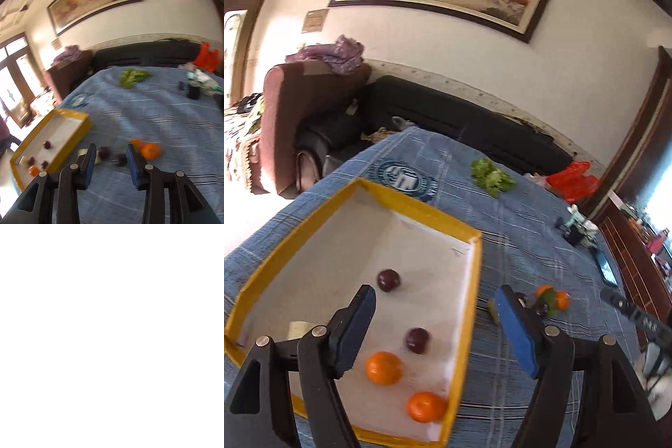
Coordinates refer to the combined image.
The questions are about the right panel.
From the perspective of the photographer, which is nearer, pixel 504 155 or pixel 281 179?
pixel 281 179

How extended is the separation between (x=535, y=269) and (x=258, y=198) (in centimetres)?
167.0

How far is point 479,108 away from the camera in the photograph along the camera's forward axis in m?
1.42

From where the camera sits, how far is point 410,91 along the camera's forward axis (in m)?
1.36

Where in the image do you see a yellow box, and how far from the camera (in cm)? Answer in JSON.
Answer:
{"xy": [416, 203], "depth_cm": 33.9}

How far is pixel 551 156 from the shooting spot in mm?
1488

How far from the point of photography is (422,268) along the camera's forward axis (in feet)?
0.96

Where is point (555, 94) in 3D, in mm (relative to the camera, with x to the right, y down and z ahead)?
(909, -1083, 1365)

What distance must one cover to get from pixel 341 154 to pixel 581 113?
190.4 cm

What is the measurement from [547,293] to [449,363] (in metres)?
0.21

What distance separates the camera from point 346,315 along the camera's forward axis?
78mm

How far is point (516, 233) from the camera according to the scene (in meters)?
0.46

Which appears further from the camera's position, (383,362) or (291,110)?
(291,110)

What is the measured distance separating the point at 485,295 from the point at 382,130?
138.9 cm

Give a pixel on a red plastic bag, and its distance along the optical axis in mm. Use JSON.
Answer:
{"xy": [575, 184], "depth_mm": 1168}

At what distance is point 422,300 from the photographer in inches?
10.05

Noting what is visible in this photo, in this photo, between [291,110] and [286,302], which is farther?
[291,110]

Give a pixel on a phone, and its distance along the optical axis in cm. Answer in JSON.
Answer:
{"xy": [607, 267], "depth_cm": 52.7}

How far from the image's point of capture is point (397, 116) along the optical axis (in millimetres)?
1406

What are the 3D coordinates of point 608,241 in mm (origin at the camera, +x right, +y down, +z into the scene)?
(1108, 103, 1147)
